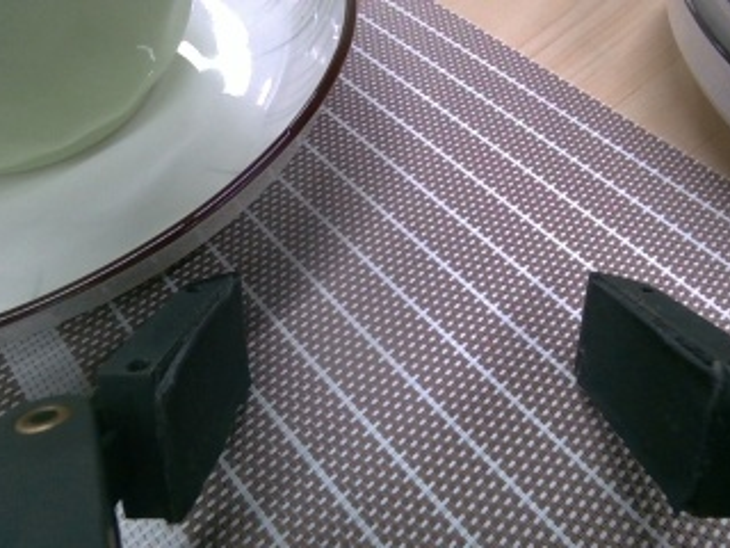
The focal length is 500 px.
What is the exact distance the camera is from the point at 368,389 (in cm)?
10.3

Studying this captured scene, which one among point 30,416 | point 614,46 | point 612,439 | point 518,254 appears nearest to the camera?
point 30,416

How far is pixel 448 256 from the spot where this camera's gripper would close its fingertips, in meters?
0.016

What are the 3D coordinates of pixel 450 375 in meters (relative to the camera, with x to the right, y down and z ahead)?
(0.018, 0.021, 0.105)

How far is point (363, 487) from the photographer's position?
0.308 ft

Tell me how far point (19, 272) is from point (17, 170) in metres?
0.027

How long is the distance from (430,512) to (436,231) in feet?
0.208

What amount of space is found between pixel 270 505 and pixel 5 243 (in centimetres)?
8.6

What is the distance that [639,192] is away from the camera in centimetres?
12.9

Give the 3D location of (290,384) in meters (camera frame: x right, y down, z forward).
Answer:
(-0.015, 0.023, 0.104)

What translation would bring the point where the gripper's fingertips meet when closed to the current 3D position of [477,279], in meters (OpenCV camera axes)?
(0.017, -0.006, 0.003)

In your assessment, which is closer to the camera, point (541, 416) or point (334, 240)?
point (541, 416)

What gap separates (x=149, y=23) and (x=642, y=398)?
0.117 metres

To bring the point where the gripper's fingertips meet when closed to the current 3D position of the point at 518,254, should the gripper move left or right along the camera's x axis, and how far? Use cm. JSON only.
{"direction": "right", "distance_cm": 2.7}

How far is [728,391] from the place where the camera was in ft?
0.198

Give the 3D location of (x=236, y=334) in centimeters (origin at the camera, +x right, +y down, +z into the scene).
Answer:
(-2.2, 1.0, 8.5)

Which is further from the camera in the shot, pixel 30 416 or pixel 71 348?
pixel 71 348

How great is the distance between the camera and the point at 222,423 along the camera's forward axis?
79 mm

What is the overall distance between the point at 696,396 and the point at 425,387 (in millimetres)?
51

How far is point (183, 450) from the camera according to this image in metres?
0.067

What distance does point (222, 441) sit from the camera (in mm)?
80

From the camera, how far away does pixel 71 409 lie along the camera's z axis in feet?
0.203

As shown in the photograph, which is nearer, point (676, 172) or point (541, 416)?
point (541, 416)

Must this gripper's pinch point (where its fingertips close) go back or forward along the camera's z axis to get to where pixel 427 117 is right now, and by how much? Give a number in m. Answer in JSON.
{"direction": "forward", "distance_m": 0.029}

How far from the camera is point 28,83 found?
0.089 meters

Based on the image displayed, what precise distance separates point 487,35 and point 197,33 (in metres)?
0.092

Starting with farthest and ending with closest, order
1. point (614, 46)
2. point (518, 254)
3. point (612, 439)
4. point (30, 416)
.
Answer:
point (614, 46)
point (518, 254)
point (612, 439)
point (30, 416)
